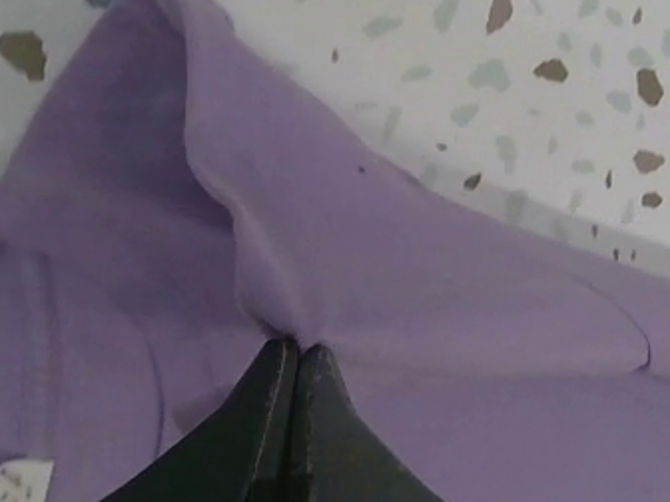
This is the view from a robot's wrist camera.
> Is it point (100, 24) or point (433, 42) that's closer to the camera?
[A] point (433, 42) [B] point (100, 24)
[B]
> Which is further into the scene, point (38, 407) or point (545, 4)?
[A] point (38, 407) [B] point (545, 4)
[B]
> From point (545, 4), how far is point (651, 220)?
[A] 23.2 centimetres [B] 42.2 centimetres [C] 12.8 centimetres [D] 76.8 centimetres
[C]
